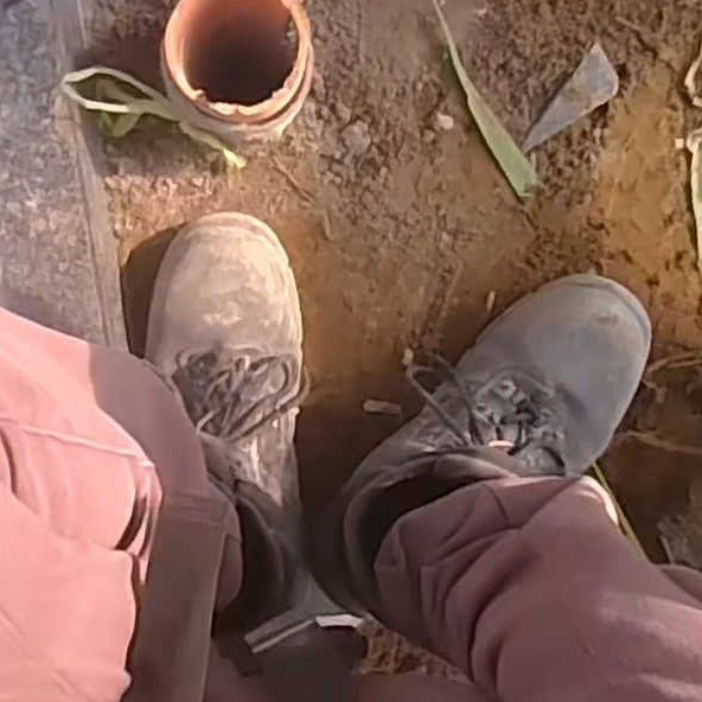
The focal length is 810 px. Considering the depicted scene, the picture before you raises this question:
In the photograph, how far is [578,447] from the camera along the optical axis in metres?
0.59

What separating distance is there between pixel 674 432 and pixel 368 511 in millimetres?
242

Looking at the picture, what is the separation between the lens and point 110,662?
321 millimetres

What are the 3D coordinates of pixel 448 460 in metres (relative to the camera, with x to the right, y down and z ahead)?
(0.057, 0.060, 0.490)

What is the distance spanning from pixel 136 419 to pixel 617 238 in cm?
39.3

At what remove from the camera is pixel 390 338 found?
2.038ft

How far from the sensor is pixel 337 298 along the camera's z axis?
0.61 m

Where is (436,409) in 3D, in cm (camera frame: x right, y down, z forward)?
(5.6, 3.5, 54.5)

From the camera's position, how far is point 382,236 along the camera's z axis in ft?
1.97

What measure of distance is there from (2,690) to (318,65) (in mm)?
431

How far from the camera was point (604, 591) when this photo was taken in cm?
31.6

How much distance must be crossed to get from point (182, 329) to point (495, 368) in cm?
21.9

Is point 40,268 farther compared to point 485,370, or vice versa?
point 485,370

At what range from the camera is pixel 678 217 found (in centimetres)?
62.5

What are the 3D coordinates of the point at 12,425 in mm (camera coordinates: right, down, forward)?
(-111, 23, 266)

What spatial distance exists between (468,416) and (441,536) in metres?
0.10

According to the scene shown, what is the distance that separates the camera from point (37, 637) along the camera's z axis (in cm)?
27.5

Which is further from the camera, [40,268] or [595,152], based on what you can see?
[595,152]

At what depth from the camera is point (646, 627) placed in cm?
29.3

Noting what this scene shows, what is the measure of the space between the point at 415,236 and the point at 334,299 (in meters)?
0.08
